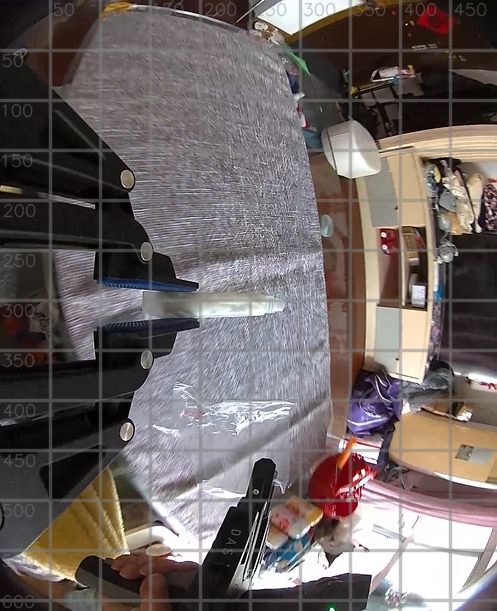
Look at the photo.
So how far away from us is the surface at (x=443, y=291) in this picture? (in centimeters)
128.1 cm
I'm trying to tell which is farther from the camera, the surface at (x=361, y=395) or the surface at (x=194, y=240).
the surface at (x=361, y=395)
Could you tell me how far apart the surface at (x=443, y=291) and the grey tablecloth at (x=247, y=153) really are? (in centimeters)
171.4 cm
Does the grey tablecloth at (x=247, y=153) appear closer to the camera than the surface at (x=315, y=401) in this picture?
yes
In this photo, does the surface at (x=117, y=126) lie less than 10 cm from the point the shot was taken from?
no
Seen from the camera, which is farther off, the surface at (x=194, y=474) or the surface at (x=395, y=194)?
the surface at (x=395, y=194)
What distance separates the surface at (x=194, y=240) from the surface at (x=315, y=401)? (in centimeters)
38.6 cm
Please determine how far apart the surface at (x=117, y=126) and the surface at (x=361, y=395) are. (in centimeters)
169.4 cm
